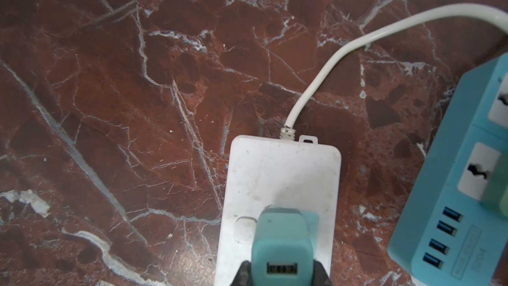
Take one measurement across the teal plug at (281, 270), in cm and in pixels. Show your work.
Real size ≈ 2.5 cm
Opposite edges: (251, 269), (313, 273)
Size in pixels = √((313 - 251)² + (273 - 269)²) = 62 px
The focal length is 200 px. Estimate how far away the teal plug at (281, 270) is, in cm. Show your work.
Depth = focal length · real size / size in pixels = 200 · 2.5 / 62 = 8.1 cm
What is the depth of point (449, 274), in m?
0.131
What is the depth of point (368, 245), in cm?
16.4
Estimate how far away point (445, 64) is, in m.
0.169
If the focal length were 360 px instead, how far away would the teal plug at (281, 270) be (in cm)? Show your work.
Depth = focal length · real size / size in pixels = 360 · 2.5 / 62 = 14.5 cm
